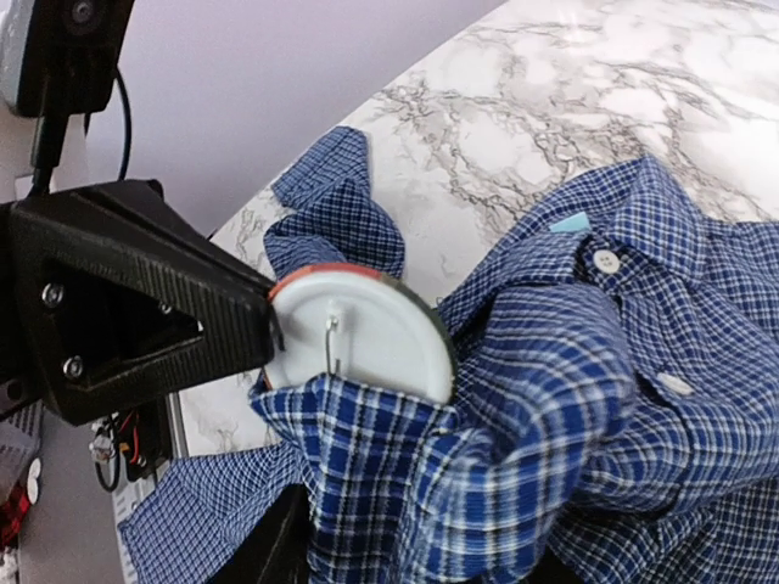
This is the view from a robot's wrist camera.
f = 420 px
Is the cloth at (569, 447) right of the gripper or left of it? right
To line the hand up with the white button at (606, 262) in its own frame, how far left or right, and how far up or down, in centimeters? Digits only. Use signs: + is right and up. [+9.4, +2.9]
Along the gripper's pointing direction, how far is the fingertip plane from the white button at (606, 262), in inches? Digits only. 3.4
